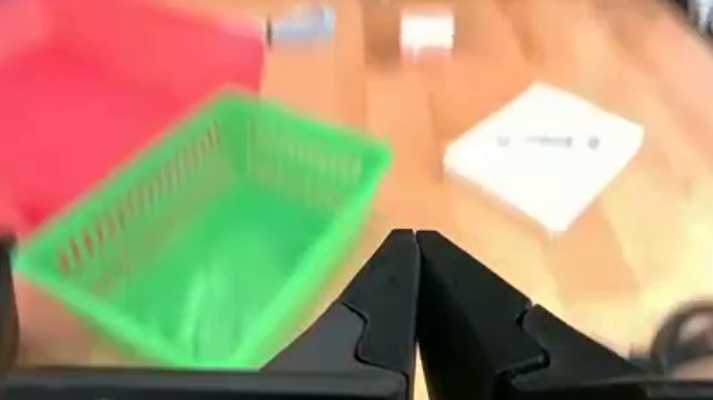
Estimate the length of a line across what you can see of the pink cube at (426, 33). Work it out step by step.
Actual size: about 4.4 cm
Opposite edges: (401, 33), (453, 33)
Size in pixels = 453 - 401 = 52 px
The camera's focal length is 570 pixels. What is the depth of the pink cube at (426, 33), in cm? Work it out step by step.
Depth = focal length * actual size / size in pixels = 570 * 4.4 / 52 = 48.2 cm
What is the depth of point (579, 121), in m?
0.396
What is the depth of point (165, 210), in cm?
30.8
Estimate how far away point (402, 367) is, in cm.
5.9
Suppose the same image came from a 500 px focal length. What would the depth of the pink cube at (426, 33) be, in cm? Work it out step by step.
Depth = focal length * actual size / size in pixels = 500 * 4.4 / 52 = 42.3 cm
